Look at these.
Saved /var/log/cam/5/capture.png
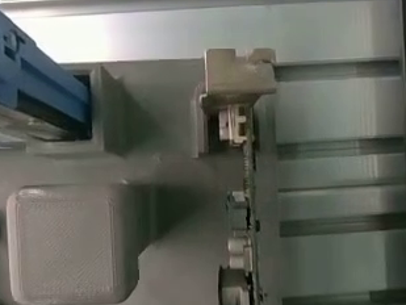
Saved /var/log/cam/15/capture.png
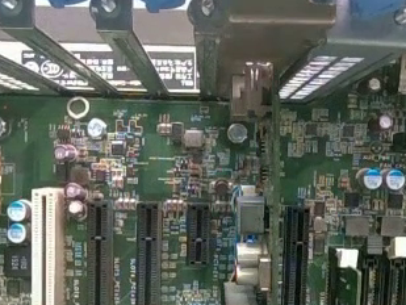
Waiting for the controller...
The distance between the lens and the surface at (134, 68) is 15.7 centimeters.
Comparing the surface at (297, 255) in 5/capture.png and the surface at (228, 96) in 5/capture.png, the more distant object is the surface at (297, 255) in 5/capture.png.
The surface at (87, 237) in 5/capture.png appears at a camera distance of 12.0 centimeters.
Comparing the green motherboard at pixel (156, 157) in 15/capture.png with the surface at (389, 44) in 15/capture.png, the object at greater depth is the green motherboard at pixel (156, 157) in 15/capture.png.
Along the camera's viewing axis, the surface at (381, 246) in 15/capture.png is 19.8 centimeters out.
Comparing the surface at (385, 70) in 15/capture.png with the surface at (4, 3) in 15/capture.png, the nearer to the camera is the surface at (4, 3) in 15/capture.png.
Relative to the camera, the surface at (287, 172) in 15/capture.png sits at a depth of 21.7 centimeters.
